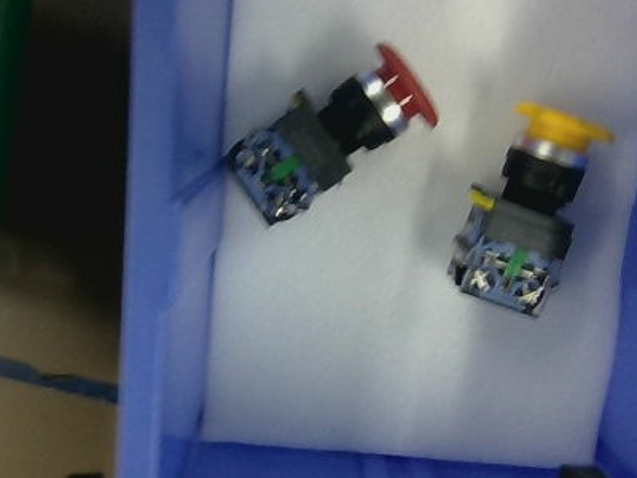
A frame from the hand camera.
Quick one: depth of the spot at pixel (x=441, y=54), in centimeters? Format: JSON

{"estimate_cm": 29.9}

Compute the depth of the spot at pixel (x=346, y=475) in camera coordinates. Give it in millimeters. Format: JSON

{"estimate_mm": 315}

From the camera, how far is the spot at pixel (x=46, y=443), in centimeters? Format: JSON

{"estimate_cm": 36.2}

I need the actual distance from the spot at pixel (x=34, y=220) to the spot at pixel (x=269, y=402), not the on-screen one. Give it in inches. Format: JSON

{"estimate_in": 5.5}

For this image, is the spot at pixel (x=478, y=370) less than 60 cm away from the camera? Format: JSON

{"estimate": true}

